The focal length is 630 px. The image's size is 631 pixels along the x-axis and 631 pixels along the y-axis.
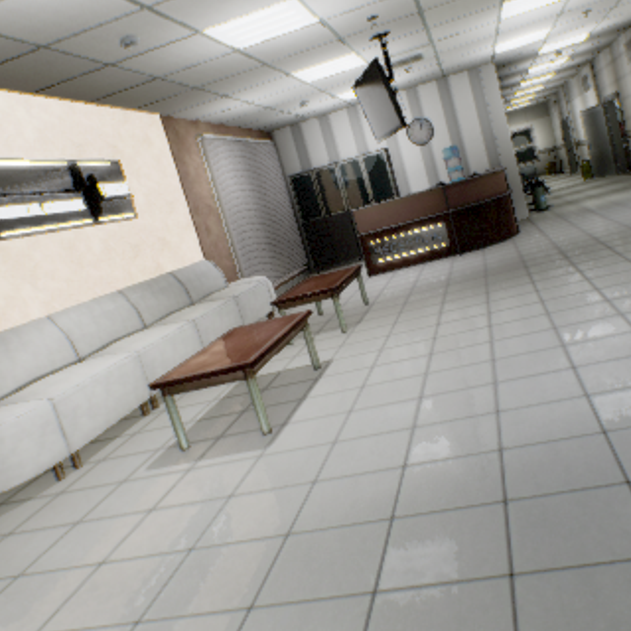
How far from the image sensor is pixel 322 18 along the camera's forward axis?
261 inches

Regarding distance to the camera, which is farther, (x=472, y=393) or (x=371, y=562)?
(x=472, y=393)

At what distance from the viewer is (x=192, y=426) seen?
5137 millimetres

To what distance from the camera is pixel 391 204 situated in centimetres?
1048

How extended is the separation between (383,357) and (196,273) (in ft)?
13.5

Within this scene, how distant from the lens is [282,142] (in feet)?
46.3

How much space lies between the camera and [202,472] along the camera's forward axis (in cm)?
408

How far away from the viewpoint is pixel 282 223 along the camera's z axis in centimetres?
1310

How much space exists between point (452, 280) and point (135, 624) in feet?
21.0

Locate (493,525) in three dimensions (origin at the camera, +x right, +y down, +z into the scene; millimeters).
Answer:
(723, 836, 2517)

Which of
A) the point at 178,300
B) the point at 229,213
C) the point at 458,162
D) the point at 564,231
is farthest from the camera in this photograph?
the point at 458,162

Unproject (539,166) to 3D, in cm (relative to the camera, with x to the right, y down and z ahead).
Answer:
(1082, -720, 2942)

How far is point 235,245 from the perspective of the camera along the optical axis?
418 inches

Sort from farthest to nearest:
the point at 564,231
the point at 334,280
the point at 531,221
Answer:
the point at 531,221
the point at 564,231
the point at 334,280

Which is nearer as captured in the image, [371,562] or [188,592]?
[371,562]

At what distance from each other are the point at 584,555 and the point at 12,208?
5.59 metres

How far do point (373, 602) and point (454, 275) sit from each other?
22.3 feet

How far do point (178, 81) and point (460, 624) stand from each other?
23.3 feet

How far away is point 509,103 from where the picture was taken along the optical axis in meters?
24.2

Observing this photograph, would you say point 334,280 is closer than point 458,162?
Yes

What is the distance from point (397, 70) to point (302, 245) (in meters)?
4.64

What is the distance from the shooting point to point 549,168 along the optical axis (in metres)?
26.5

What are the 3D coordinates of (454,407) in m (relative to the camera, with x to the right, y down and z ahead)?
(0.87, 0.56, 3.88)
